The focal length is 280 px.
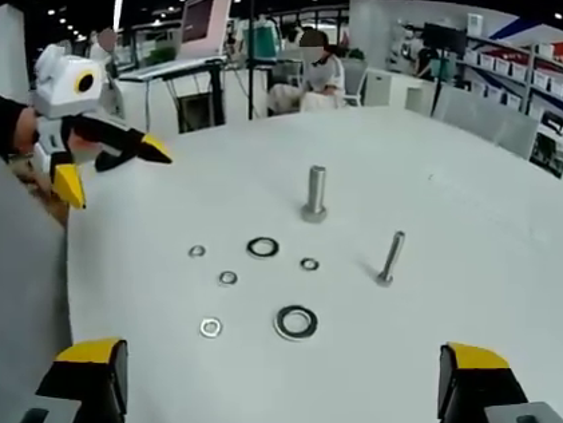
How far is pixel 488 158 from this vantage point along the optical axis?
626 mm

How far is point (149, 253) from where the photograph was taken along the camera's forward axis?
28.9 centimetres

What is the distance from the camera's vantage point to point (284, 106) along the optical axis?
2.229 meters

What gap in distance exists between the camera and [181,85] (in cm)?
178.2

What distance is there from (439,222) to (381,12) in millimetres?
4815

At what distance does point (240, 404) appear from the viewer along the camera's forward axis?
0.161m

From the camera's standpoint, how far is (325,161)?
51.4 centimetres

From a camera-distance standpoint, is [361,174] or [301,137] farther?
[301,137]

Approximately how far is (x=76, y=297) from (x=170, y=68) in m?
0.620

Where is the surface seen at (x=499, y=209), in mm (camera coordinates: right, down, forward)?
(384, -8, 393)

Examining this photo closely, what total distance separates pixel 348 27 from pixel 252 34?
325.6 centimetres

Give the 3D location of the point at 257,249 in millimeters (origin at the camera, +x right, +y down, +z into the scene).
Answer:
(-26, 41, 301)

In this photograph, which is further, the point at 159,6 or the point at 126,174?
the point at 159,6

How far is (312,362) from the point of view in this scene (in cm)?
19.2

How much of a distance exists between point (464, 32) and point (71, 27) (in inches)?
230.45

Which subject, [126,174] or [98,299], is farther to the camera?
[126,174]

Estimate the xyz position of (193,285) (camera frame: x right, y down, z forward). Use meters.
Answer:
(-0.084, 0.070, 0.254)

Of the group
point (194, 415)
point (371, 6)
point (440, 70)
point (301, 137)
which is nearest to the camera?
point (194, 415)

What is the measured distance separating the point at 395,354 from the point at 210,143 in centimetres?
53.2

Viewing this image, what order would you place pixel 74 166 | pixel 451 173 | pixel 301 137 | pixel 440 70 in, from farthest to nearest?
pixel 440 70 > pixel 301 137 > pixel 451 173 > pixel 74 166

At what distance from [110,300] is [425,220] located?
0.395 meters

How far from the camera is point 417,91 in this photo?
2.851 meters

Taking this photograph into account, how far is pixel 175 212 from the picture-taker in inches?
14.21
